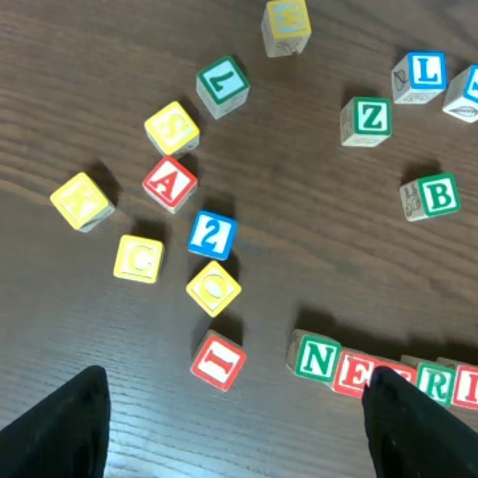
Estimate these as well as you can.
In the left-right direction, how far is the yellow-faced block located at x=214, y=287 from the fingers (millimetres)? left by 14 mm
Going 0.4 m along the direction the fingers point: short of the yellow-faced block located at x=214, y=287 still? no
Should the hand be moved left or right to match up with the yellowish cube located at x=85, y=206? left
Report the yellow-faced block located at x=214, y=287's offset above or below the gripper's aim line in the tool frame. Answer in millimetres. down by 93 mm
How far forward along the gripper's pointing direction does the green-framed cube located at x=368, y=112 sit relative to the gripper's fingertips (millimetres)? 267 mm
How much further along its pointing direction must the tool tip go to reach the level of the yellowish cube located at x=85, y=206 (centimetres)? 21.1 cm
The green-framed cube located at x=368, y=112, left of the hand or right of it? right
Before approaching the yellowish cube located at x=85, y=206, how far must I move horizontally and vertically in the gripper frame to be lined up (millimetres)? left by 104 mm and down by 40 mm
